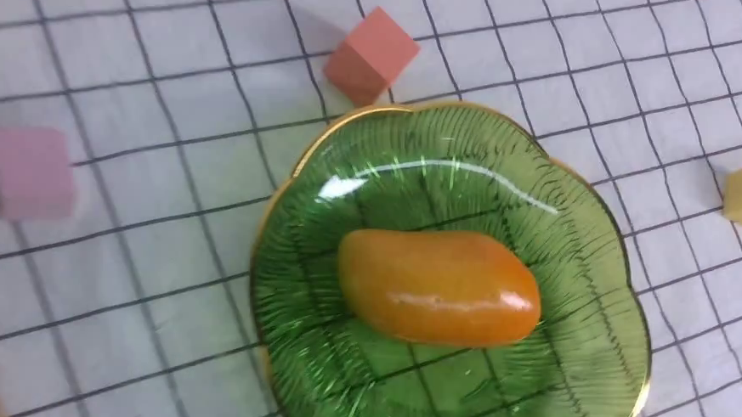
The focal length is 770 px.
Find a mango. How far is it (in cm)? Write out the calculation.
Pixel: (438, 287)
Opposite edges: (341, 287), (539, 290)
Span in pixels = √((539 - 341)² + (290 - 287)²) = 198 px
True span ≈ 10.6 cm
Depth = focal length × true span / span in pixels = 770 × 10.6 / 198 = 41.2 cm
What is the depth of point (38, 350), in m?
0.380
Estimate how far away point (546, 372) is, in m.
0.465
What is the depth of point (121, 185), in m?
0.405
